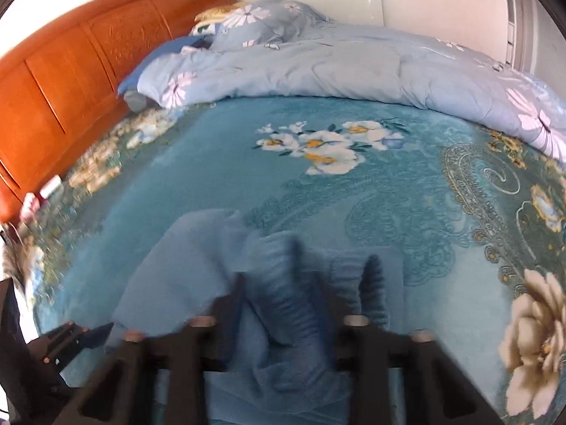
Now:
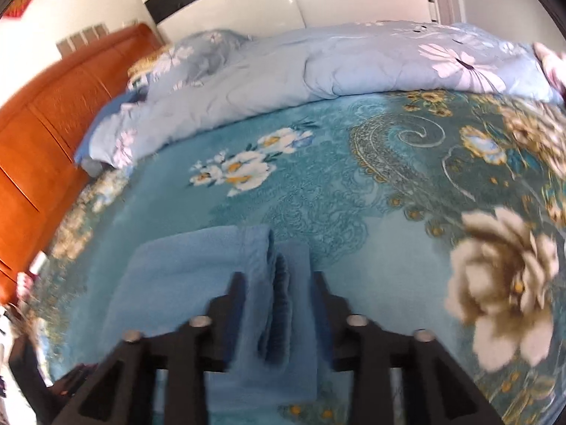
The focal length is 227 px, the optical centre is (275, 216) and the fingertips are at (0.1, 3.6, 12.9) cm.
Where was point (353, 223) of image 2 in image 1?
[443, 247]
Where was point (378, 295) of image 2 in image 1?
[453, 326]
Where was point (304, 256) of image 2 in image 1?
[399, 268]
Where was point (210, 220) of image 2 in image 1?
[284, 194]
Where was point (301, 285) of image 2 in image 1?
[396, 299]
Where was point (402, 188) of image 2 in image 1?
[485, 226]
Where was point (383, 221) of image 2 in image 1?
[467, 253]
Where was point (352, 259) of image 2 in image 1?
[437, 284]
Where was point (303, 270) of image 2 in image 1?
[398, 284]
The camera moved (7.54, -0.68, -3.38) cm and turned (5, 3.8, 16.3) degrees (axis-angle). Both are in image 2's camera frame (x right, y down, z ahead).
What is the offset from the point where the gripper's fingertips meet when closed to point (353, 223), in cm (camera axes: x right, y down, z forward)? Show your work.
Match in image 1: (443, 247)
Lens distortion: too large to triangulate
Depth ≈ 21.5 cm
Right of the camera ≈ 7.7 cm
Down from the camera ≈ 0.7 cm
Offset = (right, down, depth) − fingertips = (7.7, 0.7, 21.5) − (0.1, 3.6, 12.9) = (7.6, -2.9, 8.6) cm
Between the fingers? no
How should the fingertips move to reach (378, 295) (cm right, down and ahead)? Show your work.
Match in image 1: (453, 326)
Lens distortion: too large to triangulate
Depth ≈ 16.3 cm
Right of the camera ≈ 8.4 cm
Down from the camera ≈ 6.4 cm
Offset = (right, down, depth) − fingertips = (8.4, 6.4, 16.3) − (0.1, 3.6, 12.9) = (8.3, 2.8, 3.4) cm
Between the fingers? no
